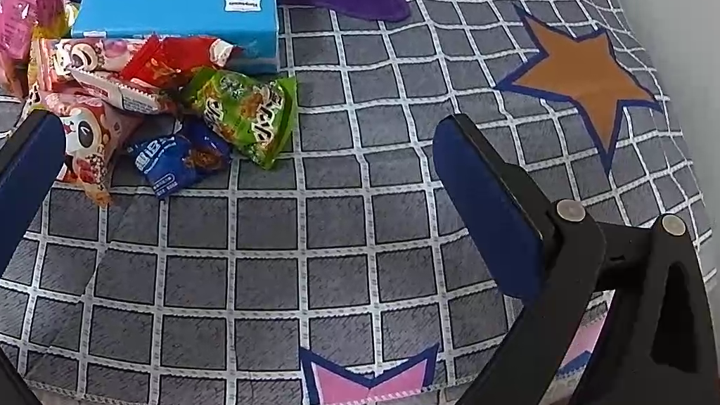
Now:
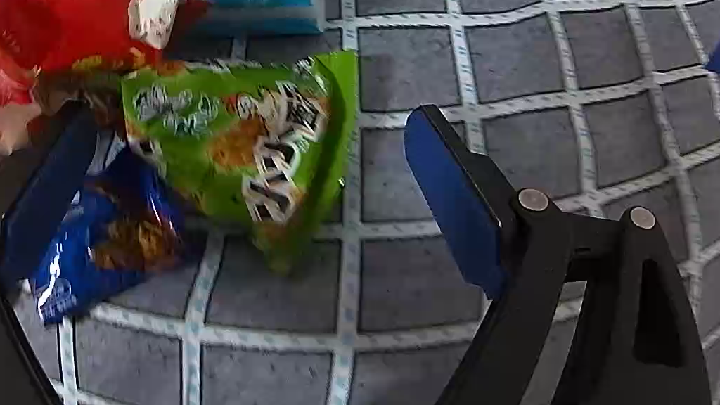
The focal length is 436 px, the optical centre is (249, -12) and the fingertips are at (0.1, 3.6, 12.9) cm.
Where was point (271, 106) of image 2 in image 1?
[263, 91]
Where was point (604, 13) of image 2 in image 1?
[426, 63]
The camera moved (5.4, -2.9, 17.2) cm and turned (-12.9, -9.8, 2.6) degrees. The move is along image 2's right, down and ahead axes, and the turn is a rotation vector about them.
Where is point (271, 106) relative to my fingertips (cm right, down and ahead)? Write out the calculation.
Same point in image 1: (263, 91)
Lens distortion: small
Corrected for the turn = (263, 91) rotated by (12.9, 9.8, -2.6) degrees = (340, -11)
Shift in y = -11 − 106 = -117 px
Pixels from centre = -11 − (-12) = 1 px
Depth = (focal length × move down − pixels from centre × move ahead) ÷ shift = (436 × (-2.9) − 1 × 17.2) ÷ (-117) = (-1264.4 − 17.2) ÷ (-117) = -1281.6 ÷ (-117) = 11.0 cm
Right of the camera = (x − centre x) × depth ÷ focal length = (271 − 249) × 11.0 ÷ 436 = 0.6 cm
Down from the camera = (y − centre y) × depth ÷ focal length = (106 − (-12)) × 11.0 ÷ 436 = 3.0 cm
From the fingertips = (right, down, depth) − fingertips = (0.6, 3.0, 11.0) − (0.1, 3.6, 12.9) = (0.5, -0.6, -1.9) cm
Between the fingers? maybe
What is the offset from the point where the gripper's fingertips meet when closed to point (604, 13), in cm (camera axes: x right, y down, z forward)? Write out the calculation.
Same point in image 1: (426, 63)
Lens distortion: too large to triangulate
Depth by eye ≈ 13.5 cm
Right of the camera ≈ 14.6 cm
Down from the camera ≈ 1.0 cm
From the fingertips = (right, down, depth) − fingertips = (14.6, 1.0, 13.5) − (0.1, 3.6, 12.9) = (14.5, -2.6, 0.6) cm
Between the fingers? no
